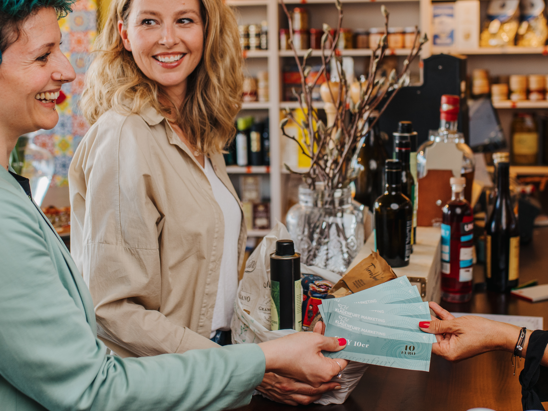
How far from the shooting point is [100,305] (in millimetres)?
1388

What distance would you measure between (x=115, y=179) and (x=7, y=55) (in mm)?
481

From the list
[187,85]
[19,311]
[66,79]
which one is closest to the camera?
[19,311]

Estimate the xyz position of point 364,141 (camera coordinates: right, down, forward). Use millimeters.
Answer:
(281, -201, 2182)

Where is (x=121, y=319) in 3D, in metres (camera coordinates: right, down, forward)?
(-0.31, 0.23, 1.39)

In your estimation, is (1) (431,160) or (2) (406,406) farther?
(1) (431,160)

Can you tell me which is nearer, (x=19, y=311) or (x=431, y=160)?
(x=19, y=311)

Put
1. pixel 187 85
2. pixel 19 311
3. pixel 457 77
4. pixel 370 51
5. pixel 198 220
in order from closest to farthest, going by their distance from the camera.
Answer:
pixel 19 311 → pixel 198 220 → pixel 187 85 → pixel 457 77 → pixel 370 51

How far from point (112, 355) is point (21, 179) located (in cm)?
32

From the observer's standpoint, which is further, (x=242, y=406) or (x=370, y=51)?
(x=370, y=51)

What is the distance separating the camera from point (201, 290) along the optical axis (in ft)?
5.05

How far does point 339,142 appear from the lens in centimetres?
171

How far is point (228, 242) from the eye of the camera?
1632 millimetres

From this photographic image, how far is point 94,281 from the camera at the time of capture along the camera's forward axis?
4.60ft

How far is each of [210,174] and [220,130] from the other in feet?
0.46

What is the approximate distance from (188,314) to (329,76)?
94 centimetres

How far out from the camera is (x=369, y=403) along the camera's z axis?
1.25 m

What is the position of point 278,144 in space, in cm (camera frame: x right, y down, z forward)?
(3, -42, 482)

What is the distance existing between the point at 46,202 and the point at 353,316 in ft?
6.41

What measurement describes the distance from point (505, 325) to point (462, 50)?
364 cm

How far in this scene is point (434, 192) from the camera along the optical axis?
212 centimetres

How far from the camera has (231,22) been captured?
71.9 inches

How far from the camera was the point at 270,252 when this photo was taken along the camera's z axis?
1340mm
